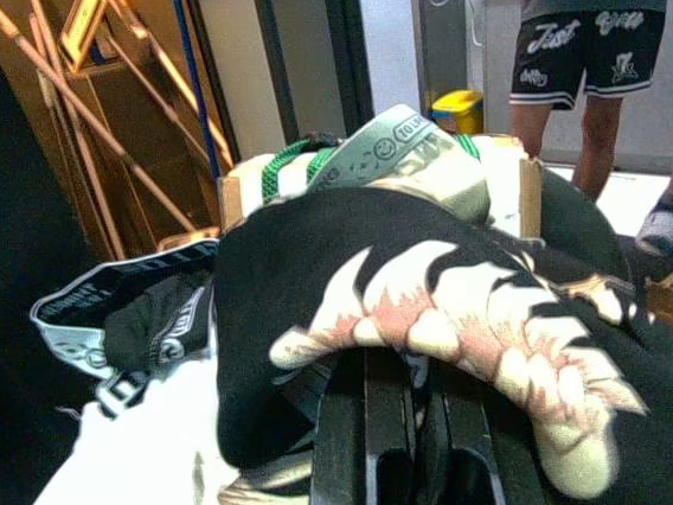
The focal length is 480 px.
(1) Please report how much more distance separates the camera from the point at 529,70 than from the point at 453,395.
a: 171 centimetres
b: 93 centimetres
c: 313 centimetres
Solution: b
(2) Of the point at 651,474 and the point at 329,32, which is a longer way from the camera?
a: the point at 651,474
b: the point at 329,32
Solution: b
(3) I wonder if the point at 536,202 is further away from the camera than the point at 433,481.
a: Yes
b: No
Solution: a
